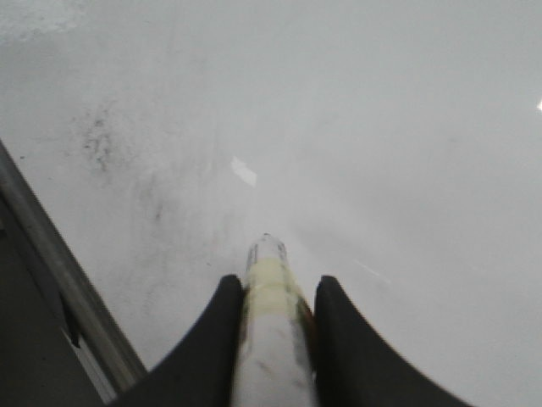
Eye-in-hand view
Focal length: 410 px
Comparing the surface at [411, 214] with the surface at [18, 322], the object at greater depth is the surface at [18, 322].
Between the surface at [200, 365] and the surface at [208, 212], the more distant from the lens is the surface at [208, 212].
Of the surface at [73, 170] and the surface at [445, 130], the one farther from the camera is the surface at [73, 170].
